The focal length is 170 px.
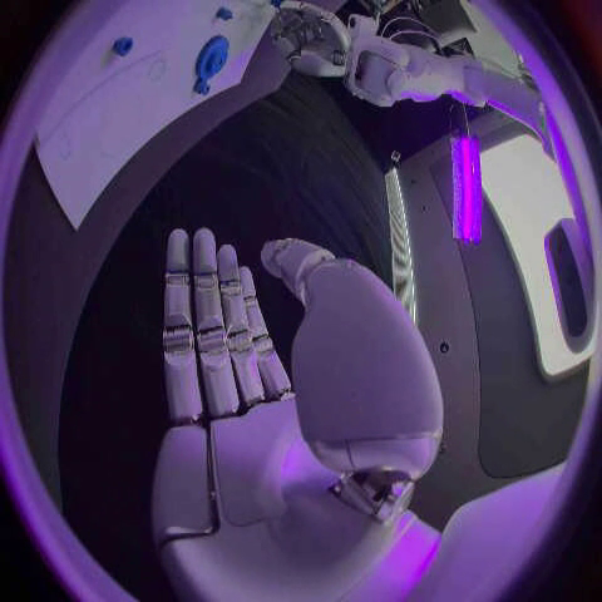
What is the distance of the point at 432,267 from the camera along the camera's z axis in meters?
1.56

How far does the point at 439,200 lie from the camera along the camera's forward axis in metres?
1.65

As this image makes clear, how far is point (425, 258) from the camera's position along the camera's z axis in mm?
1637

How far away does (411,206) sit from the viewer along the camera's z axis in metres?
1.97

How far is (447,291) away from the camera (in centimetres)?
136.4

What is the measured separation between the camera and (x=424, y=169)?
6.341 feet

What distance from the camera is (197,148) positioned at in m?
0.28

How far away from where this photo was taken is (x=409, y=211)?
197.4 centimetres

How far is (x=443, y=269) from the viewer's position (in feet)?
4.76
